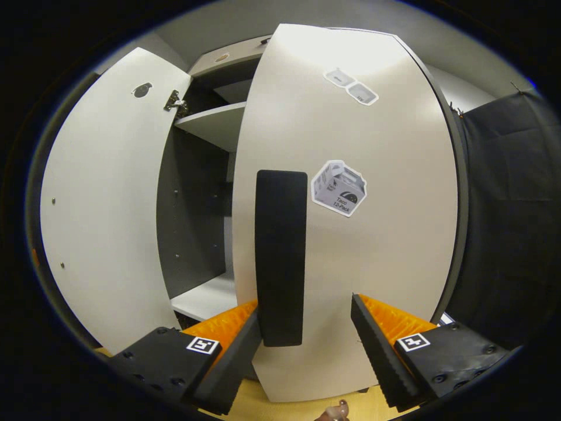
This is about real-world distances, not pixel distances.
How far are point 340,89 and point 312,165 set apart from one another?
0.11 meters

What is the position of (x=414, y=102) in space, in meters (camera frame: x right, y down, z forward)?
(0.153, -0.153, 0.143)

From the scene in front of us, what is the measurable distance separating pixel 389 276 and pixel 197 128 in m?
0.47

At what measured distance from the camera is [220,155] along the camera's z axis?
51.6cm

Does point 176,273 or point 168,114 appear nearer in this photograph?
point 168,114

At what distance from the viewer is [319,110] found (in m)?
0.15

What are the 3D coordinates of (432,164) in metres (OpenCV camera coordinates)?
(0.157, -0.058, 0.142)

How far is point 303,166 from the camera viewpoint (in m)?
0.16

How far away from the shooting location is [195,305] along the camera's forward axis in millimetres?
322

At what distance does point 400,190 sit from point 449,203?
2.81 inches

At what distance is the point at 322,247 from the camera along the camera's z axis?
0.511 ft

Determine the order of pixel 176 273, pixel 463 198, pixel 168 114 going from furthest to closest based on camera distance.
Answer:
pixel 176 273 > pixel 168 114 > pixel 463 198

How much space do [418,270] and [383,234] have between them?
6.7 centimetres

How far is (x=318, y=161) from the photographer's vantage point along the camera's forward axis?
155 millimetres

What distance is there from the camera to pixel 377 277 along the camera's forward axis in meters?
0.15

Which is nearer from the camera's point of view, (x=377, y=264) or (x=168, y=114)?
(x=377, y=264)

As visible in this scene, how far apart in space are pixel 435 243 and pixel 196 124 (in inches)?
18.78

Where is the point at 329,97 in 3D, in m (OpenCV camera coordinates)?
(0.046, -0.133, 0.154)

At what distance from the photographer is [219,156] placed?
1.676 ft

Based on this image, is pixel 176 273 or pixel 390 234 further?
pixel 176 273

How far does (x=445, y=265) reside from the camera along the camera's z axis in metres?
0.14

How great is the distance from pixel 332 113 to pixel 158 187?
336 mm

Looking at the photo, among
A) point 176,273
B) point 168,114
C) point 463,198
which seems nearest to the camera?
point 463,198
